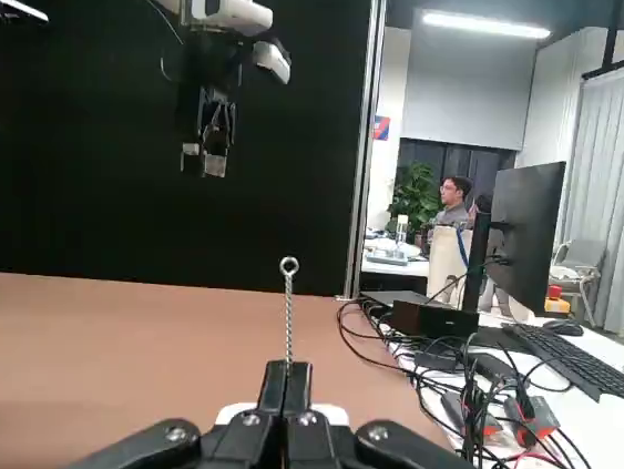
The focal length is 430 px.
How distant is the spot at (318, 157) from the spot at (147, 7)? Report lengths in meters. 0.66
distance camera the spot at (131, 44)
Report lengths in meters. 1.25
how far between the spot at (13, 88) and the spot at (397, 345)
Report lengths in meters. 1.29
